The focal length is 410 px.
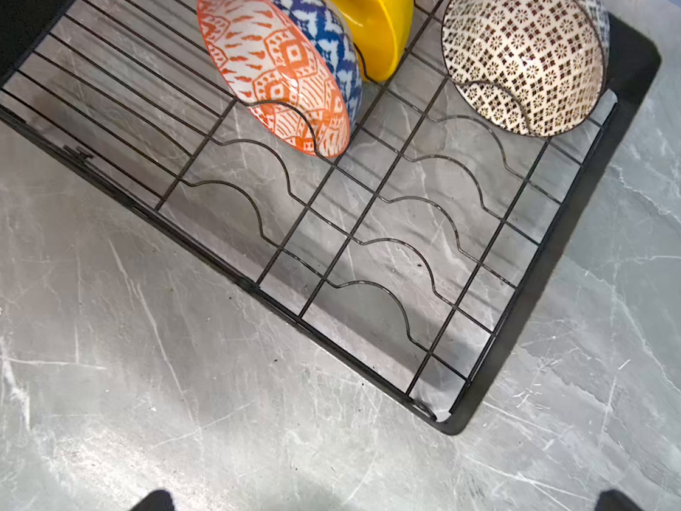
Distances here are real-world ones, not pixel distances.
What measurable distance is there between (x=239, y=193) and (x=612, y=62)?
296mm

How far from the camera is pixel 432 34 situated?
1.086 ft

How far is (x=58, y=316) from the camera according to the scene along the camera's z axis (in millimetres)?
332

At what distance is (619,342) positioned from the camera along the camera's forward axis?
0.952 ft

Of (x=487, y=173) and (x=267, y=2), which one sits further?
(x=487, y=173)

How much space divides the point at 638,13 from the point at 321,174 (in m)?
0.31

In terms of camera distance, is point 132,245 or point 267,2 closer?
point 267,2

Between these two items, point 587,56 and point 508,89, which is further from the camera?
point 508,89

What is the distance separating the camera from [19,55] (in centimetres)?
34.6

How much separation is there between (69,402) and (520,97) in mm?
389

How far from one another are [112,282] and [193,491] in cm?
15.7

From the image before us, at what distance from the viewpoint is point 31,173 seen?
1.168 feet

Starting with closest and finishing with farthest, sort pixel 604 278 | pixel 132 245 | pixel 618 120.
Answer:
pixel 618 120 < pixel 604 278 < pixel 132 245

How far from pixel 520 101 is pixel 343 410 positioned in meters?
0.25

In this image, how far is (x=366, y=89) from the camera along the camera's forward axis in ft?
1.09

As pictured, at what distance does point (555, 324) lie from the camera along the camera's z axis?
297 mm

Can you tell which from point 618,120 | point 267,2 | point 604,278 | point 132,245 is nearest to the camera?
point 267,2

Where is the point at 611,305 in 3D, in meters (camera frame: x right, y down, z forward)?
(0.214, 0.036, 0.296)

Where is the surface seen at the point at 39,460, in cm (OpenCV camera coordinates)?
(-21.0, 13.7, 31.2)

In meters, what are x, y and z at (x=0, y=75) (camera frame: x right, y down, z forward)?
(-0.246, -0.123, 0.342)

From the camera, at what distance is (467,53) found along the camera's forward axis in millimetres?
292

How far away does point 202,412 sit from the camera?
12.15 inches
